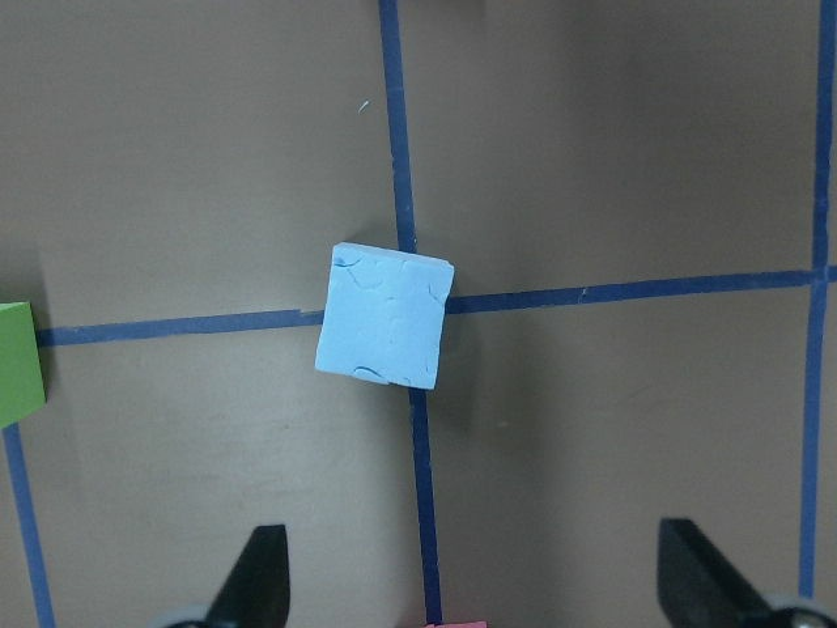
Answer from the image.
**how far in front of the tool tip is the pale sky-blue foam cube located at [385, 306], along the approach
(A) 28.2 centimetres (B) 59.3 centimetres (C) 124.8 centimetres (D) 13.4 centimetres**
D

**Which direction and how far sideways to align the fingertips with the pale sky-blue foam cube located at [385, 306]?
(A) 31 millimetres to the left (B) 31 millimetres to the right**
A

